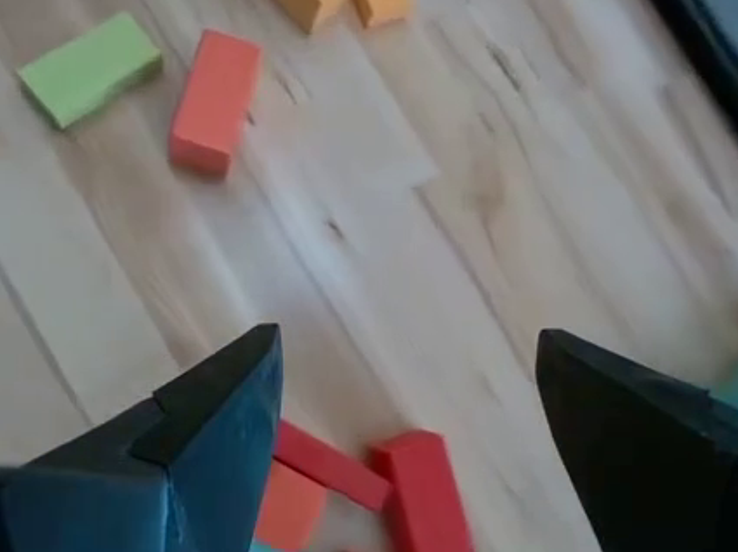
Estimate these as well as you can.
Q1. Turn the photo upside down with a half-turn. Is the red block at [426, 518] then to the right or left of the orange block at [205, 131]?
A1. left

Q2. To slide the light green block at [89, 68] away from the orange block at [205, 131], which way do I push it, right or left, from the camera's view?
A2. left

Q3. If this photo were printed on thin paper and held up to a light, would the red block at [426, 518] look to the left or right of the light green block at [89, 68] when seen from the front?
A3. right

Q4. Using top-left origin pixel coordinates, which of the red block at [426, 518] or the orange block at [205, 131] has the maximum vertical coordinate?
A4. the red block

